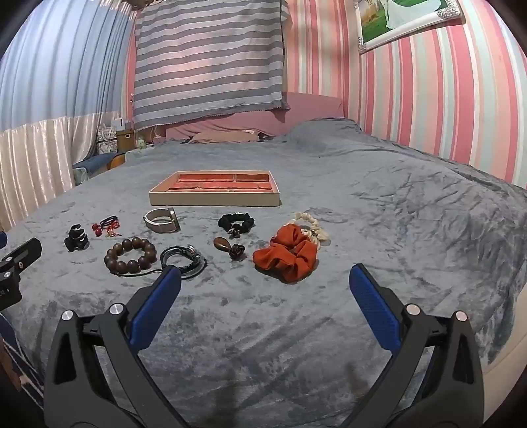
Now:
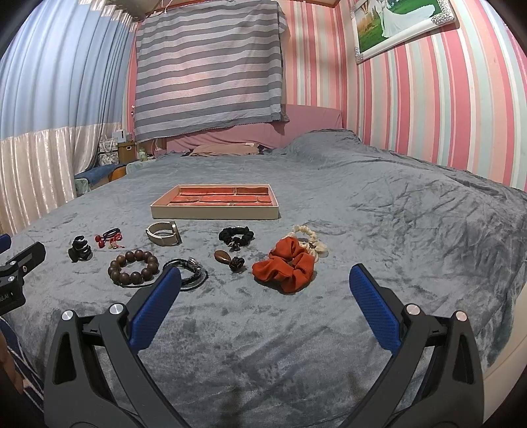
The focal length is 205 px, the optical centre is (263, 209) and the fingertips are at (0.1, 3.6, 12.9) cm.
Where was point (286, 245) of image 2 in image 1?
[287, 232]
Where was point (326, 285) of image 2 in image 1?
[328, 274]
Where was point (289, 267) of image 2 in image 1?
[291, 255]
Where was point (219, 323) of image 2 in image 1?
[218, 313]
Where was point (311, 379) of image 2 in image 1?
[313, 373]
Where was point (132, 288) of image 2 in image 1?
[128, 277]
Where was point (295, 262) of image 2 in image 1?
[297, 250]
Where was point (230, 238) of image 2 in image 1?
[230, 225]
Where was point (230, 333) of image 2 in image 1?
[229, 324]
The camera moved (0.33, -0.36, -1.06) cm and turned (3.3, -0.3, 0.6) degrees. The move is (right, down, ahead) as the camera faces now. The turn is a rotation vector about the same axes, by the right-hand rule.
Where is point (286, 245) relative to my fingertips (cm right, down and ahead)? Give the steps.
Match in image 1: (287, 232)
Lens distortion: small
Without the rotation = (287, 232) rotated by (-3.3, 0.3, -0.6) degrees = (289, 244)
Parallax in x = 289 - 286 = 3 px, too small to triangulate
Depth by eye ≈ 31.7 cm
Right of the camera = (x - centre x) · depth / focal length = (286 - 263) · 31.7 / 205 = 3.6 cm
Down from the camera = (y - centre y) · depth / focal length = (245 - 209) · 31.7 / 205 = 5.6 cm
From the fingertips = (right, down, depth) - fingertips = (3.6, 5.6, 31.7) - (0.1, 3.6, 12.9) = (3.5, 2.0, 18.8) cm
Would closing now pinch that exact spot? no
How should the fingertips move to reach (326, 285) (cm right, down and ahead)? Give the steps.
Match in image 1: (328, 274)
Lens distortion: small
Without the rotation = (328, 274) rotated by (-3.3, 0.3, -0.6) degrees = (331, 287)
Parallax in x = 331 - 326 = 5 px, too small to triangulate
Depth by eye ≈ 27.6 cm
Right of the camera ≈ 9.3 cm
Down from the camera ≈ 11.1 cm
From the fingertips = (right, down, depth) - fingertips = (9.3, 11.1, 27.6) - (0.1, 3.6, 12.9) = (9.2, 7.5, 14.7) cm
Would closing now pinch that exact spot? no
